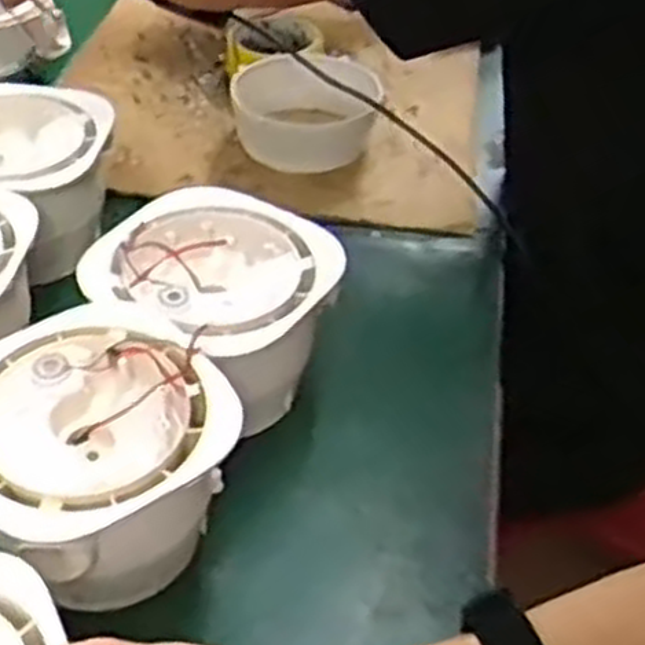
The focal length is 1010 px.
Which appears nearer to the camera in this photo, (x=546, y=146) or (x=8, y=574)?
(x=8, y=574)

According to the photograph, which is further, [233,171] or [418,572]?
[233,171]

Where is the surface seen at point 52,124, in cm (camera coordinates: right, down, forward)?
(-19.9, -14.7, 72.7)

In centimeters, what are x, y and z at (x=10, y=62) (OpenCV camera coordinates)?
(-31.0, -25.9, 97.2)

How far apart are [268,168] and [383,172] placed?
96mm

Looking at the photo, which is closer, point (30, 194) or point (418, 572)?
point (418, 572)

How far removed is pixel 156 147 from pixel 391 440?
1.239 feet

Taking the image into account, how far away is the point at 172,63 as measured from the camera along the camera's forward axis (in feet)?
3.28

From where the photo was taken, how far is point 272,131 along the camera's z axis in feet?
2.81

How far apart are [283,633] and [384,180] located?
421 millimetres

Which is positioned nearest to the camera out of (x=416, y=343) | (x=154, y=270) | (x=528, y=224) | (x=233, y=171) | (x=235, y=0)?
(x=154, y=270)

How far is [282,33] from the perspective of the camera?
1.01 meters

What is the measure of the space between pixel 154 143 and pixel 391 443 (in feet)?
1.27

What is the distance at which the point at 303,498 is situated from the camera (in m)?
0.59

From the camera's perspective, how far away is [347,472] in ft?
2.00

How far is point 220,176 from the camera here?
841 millimetres

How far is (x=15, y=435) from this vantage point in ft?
1.62

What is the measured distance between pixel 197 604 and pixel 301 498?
89 mm

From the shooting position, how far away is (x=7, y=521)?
452mm

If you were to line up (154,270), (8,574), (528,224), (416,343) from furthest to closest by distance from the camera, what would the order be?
(528,224)
(416,343)
(154,270)
(8,574)

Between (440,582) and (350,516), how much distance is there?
0.214 feet

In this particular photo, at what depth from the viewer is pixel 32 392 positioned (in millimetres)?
513

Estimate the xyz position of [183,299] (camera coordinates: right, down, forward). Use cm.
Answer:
(-8.0, -1.4, 57.9)
